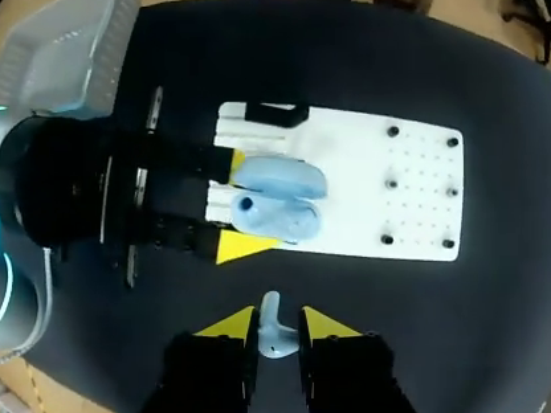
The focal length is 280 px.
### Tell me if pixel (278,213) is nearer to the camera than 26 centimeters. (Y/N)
Y

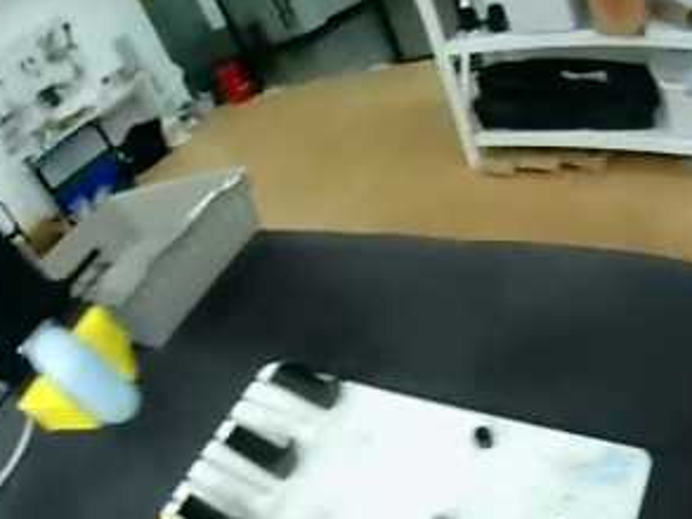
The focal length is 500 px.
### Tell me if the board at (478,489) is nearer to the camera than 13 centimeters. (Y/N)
N

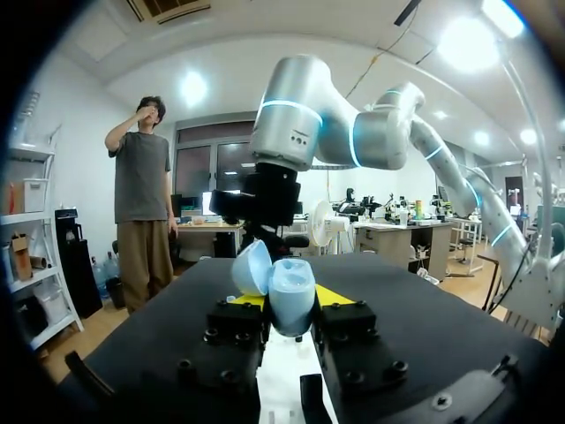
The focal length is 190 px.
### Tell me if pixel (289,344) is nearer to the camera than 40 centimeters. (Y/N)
Y

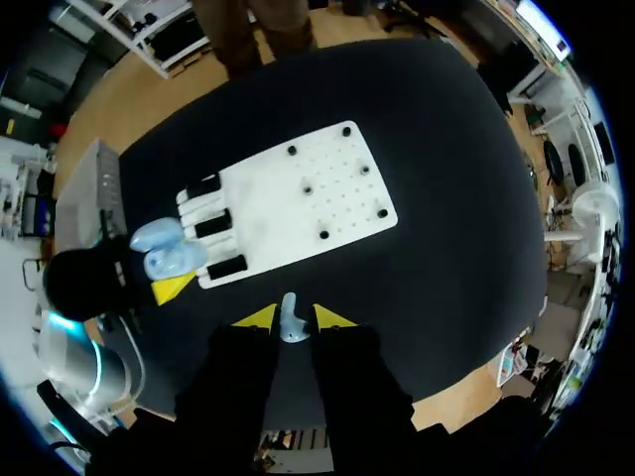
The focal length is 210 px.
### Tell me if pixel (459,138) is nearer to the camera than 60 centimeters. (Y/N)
Y

